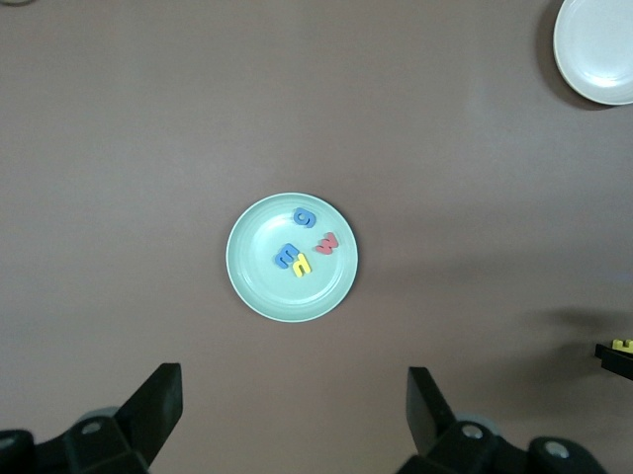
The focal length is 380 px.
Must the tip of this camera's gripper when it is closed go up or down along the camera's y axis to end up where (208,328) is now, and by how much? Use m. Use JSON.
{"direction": "down", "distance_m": 0.079}

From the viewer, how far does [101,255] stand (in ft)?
1.99

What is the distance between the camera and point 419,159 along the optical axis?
59.0 cm

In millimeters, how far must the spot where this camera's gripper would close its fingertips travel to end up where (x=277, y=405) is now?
521

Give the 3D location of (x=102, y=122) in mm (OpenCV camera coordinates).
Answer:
(-332, -181, 582)

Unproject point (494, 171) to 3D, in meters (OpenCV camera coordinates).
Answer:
(0.271, -0.109, 0.593)

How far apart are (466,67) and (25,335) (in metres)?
0.82

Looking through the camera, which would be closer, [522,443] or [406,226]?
[406,226]

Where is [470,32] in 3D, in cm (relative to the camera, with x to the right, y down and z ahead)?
(22.6, -31.4, 57.0)

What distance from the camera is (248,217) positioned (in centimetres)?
58.1

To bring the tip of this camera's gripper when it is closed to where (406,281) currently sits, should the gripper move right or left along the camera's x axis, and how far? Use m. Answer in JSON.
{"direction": "right", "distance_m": 0.148}

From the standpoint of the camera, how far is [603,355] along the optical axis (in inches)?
23.87

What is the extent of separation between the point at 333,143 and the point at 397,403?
436mm

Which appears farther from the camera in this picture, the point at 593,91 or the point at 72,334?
the point at 72,334

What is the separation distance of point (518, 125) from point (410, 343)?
380 mm

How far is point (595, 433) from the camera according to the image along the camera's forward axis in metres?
0.64

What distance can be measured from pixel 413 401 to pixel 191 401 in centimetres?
59.2

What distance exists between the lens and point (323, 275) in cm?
60.3

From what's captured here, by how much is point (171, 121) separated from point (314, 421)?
0.53m

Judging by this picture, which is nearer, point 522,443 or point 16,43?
point 16,43

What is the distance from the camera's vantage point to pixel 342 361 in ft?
2.06

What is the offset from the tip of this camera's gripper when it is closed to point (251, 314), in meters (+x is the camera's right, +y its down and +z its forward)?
(-0.099, 0.056, 0.453)

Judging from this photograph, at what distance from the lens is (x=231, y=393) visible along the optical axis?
63.3cm

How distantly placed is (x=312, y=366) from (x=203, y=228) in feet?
0.93

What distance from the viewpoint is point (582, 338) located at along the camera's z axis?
625mm
